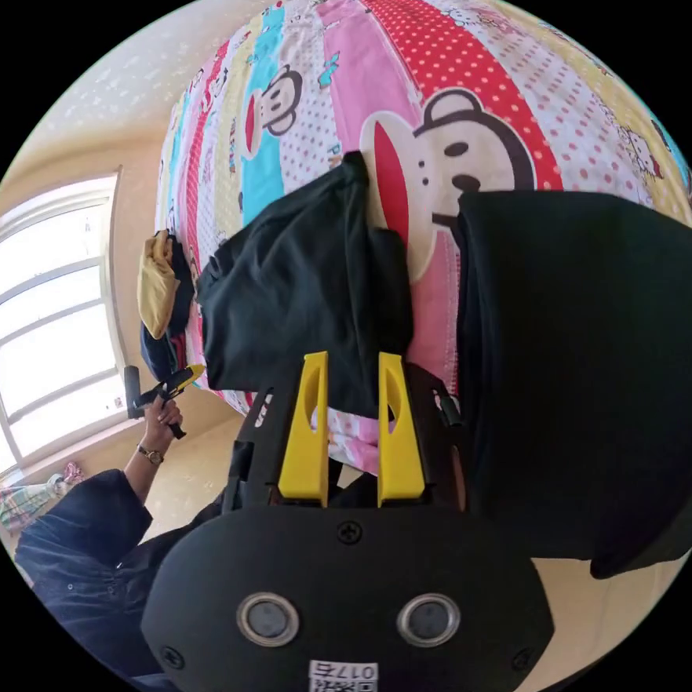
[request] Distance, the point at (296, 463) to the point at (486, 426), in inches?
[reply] They're about 5.2 inches apart.
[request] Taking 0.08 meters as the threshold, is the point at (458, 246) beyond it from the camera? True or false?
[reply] true
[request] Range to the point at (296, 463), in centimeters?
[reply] Close to 6.3 centimeters.
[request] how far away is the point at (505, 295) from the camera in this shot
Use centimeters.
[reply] That's 11.0 centimeters.
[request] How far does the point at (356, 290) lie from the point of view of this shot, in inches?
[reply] Looks like 7.9 inches.
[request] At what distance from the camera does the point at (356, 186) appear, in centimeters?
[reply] Approximately 20.7 centimeters.
